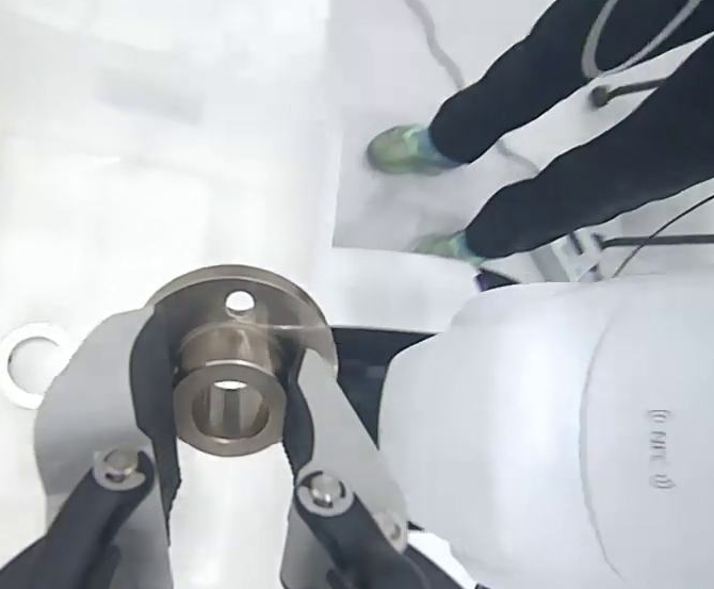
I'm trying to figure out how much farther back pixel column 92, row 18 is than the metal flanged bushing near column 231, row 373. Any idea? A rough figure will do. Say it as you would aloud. Two hundred twenty millimetres
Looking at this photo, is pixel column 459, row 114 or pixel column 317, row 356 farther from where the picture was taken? Pixel column 459, row 114
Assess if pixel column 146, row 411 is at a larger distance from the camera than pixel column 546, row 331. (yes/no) No
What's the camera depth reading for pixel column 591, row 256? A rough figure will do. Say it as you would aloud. One thousand five hundred fifty-two millimetres
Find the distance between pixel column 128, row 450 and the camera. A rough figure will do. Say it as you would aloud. Seventy-nine millimetres
